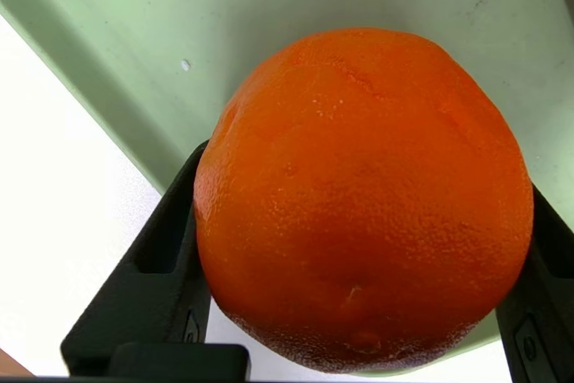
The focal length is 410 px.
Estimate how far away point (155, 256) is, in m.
0.084
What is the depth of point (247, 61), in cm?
12.3
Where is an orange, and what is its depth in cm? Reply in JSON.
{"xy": [365, 201], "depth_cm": 6.6}
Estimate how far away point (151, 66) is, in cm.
12.6
